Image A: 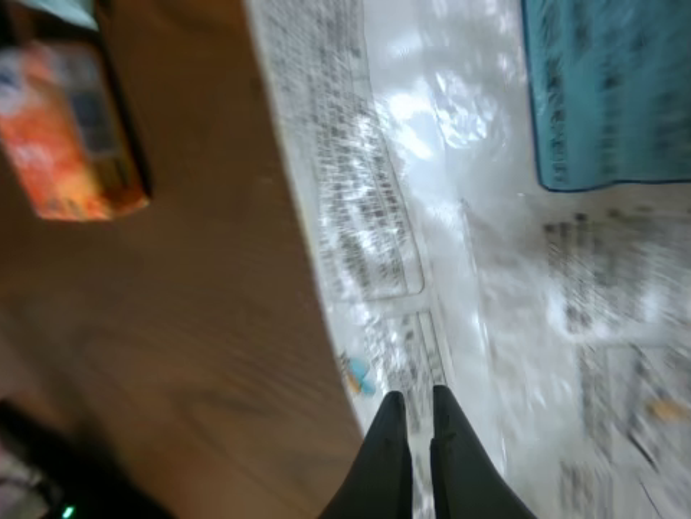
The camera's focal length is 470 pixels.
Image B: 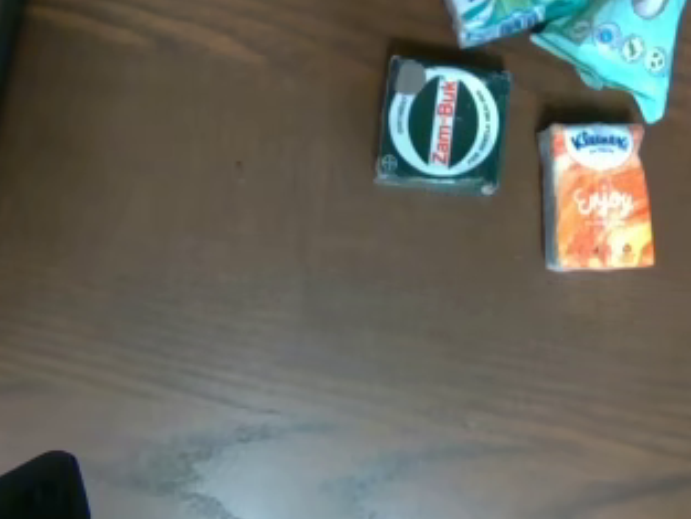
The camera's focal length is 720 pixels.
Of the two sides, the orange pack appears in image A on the left.
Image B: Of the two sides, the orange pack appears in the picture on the right.
